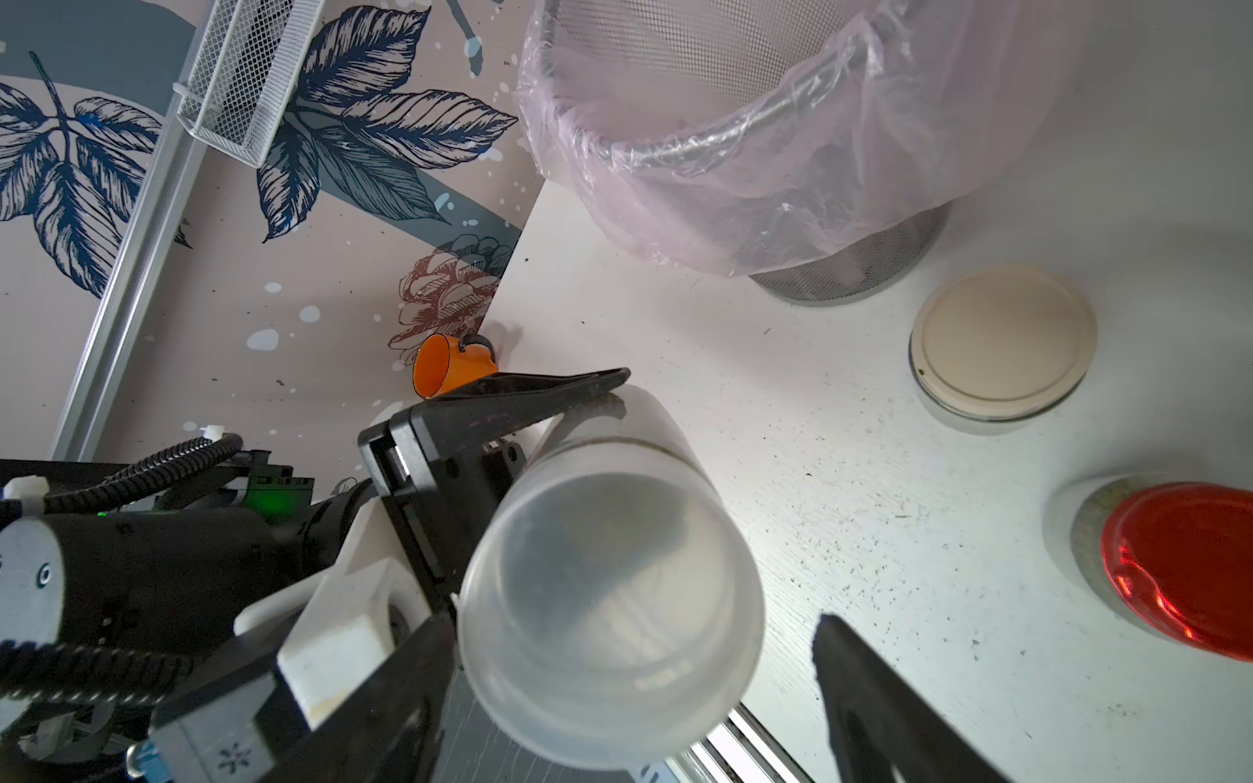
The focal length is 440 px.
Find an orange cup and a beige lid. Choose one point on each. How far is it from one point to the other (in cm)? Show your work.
Orange cup: pixel (446, 365), depth ≈ 62.0 cm
Beige lid: pixel (1002, 341), depth ≈ 24.1 cm
Gap across the image ≈ 46.2 cm
Depth gap = 62.0 - 24.1 = 37.9 cm
Distance = √(gap across the image² + depth gap²) = √(46.2² + 37.9²) = 59.8 cm
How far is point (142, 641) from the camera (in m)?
0.14
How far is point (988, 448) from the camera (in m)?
0.33
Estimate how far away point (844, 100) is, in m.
0.16
